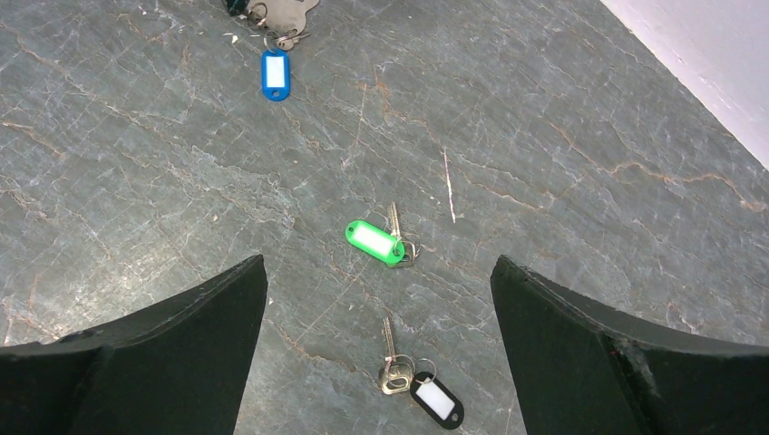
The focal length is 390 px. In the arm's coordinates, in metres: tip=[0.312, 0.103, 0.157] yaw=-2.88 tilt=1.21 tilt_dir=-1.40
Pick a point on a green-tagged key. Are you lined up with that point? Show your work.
Green-tagged key: pixel (374, 243)
Spot straight below the gripper: (332, 301)
Gap right in the image ≈ 0.029 m
Gap up in the image ≈ 0.043 m
Image right, in the arm's axes = (cos(yaw), sin(yaw)) = (cos(-2.88), sin(-2.88)) = (-0.966, -0.259)
Image up, in the arm's axes = (-sin(yaw), cos(yaw)) = (0.259, -0.966)
Move = gap right × image right + gap up × image up = 0.029 × (-0.966, -0.259) + 0.043 × (0.259, -0.966) = (-0.017, -0.049) m
New position = tip + move = (0.312, 0.103) + (-0.017, -0.049) = (0.295, 0.054) m
Distance to move = √((-0.017)² + (-0.049)²) = 0.052 m
Lined up (within 0.02 m)? 0.052 ≥ 0.02, so no
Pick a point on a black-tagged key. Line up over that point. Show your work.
Black-tagged key: pixel (433, 399)
Spot straight below the gripper: (332, 301)
Gap right in the image ≈ 0.074 m
Gap up in the image ≈ -0.068 m
Image right, in the arm's axes = (cos(yaw), sin(yaw)) = (cos(-2.88), sin(-2.88)) = (-0.966, -0.259)
Image up, in the arm's axes = (-sin(yaw), cos(yaw)) = (0.259, -0.966)
Move = gap right × image right + gap up × image up = 0.074 × (-0.966, -0.259) + (-0.068) × (0.259, -0.966) = (-0.089, 0.047) m
New position = tip + move = (0.312, 0.103) + (-0.089, 0.047) = (0.223, 0.150) m
Distance to move = √((-0.089)² + 0.047²) = 0.101 m
Already lined up (within 0.02 m)? 0.101 ≥ 0.02, so no
